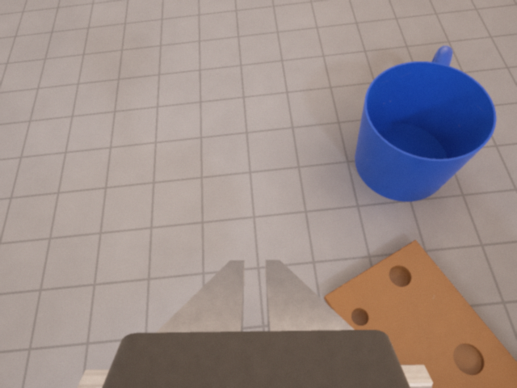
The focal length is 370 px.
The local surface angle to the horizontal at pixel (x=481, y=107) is 87°.
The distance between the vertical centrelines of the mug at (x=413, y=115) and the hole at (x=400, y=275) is 3.4 inches.
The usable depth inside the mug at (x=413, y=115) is 2.2 inches.
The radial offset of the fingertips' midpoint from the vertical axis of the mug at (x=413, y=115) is 5.4 inches.
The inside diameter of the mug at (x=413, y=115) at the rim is 2.7 inches.
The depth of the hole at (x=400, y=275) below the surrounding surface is 0.3 inches.
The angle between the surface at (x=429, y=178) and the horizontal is 86°.
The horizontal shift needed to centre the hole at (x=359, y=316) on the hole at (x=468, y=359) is 2.3 inches.
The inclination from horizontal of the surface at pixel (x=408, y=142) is 0°.
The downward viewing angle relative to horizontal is 63°.
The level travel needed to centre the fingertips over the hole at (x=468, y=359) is 4.5 inches.
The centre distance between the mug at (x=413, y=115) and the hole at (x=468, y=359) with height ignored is 5.1 inches.
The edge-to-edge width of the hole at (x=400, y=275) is 0.5 inches.
